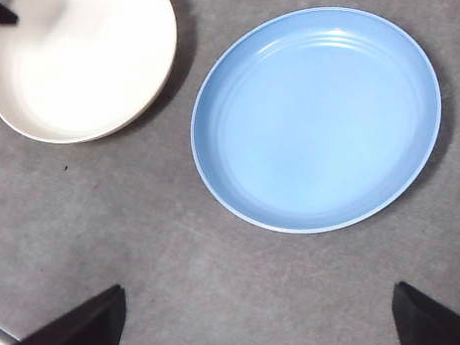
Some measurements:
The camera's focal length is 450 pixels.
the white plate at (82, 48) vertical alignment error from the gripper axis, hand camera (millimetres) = 40 up
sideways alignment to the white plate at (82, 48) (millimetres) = 188 left
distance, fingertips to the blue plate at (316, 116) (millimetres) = 275
